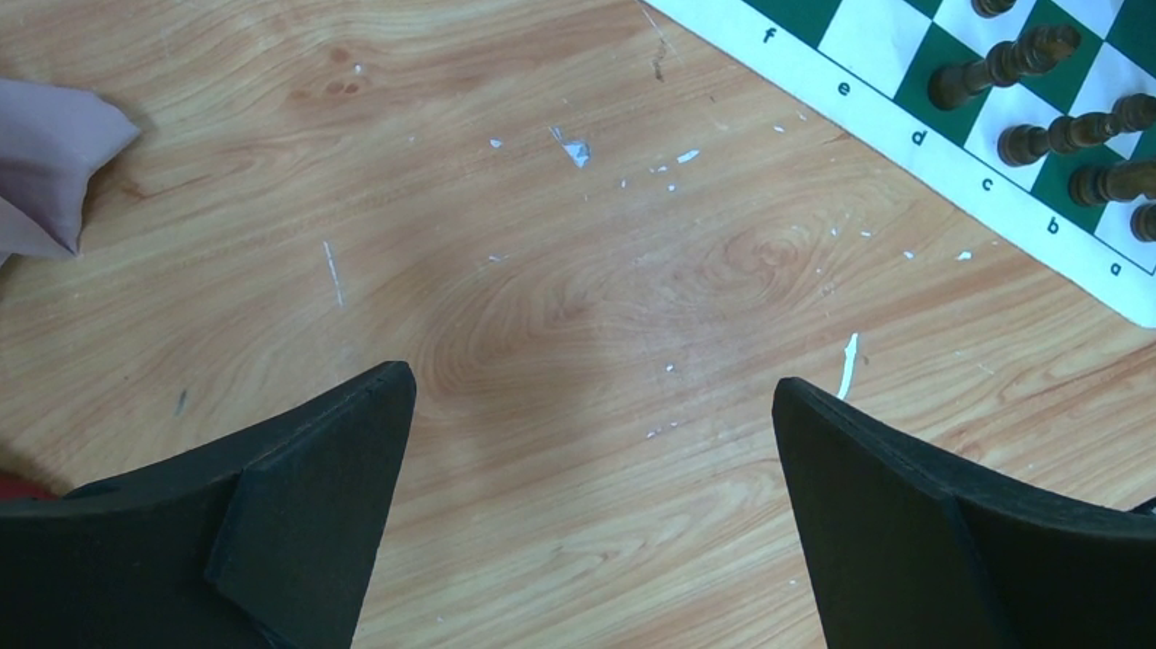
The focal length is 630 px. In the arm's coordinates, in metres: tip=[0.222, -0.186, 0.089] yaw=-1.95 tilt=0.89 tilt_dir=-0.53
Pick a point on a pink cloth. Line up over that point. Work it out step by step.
Pink cloth: pixel (44, 131)
Where the gripper would land: (551, 356)
Error right in the image ≈ -0.151 m
Error up in the image ≈ 0.066 m
Image right, in the arm's axes = (cos(yaw), sin(yaw)) = (cos(-1.95), sin(-1.95)) = (-0.370, -0.929)
Image up, in the arm's axes = (-sin(yaw), cos(yaw)) = (0.929, -0.370)
Move = error right * image right + error up * image up = -0.151 * (-0.370, -0.929) + 0.066 * (0.929, -0.370) = (0.117, 0.116) m
Target = tip + move = (0.222, -0.186) + (0.117, 0.116) = (0.339, -0.070) m
Distance to move = sqrt(0.117^2 + 0.116^2) = 0.165 m
Lined up before the move (within 0.02 m)? 0.165 >= 0.02, so no
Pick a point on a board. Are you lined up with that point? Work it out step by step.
Board: pixel (846, 31)
Where the gripper would land: (551, 356)
Error right in the image ≈ 0.111 m
Error up in the image ≈ 0.127 m
Image right, in the arm's axes = (cos(yaw), sin(yaw)) = (cos(-1.95), sin(-1.95)) = (-0.370, -0.929)
Image up, in the arm's axes = (-sin(yaw), cos(yaw)) = (0.929, -0.370)
Move = error right * image right + error up * image up = 0.111 * (-0.370, -0.929) + 0.127 * (0.929, -0.370) = (0.077, -0.150) m
Target = tip + move = (0.222, -0.186) + (0.077, -0.150) = (0.299, -0.336) m
Distance to move = sqrt(0.077^2 + (-0.150)^2) = 0.169 m
Lined up (within 0.02 m)? 0.169 >= 0.02, so no
